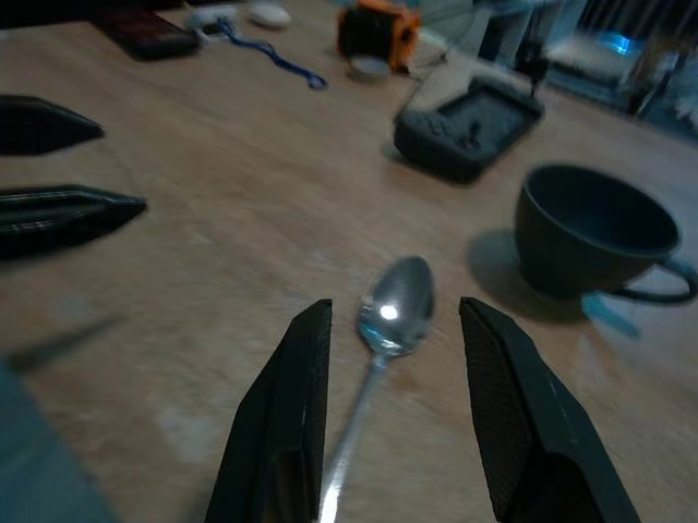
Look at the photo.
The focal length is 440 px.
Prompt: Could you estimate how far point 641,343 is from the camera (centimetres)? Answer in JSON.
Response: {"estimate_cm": 30.1}

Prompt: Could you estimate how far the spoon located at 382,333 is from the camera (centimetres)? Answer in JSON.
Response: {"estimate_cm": 25.7}

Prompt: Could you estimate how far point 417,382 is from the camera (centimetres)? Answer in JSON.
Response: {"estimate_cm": 24.5}

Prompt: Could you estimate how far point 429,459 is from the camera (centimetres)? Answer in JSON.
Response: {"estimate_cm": 21.5}

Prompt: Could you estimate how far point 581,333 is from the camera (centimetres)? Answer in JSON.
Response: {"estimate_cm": 29.9}

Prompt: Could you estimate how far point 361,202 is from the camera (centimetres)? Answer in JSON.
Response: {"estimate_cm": 36.4}

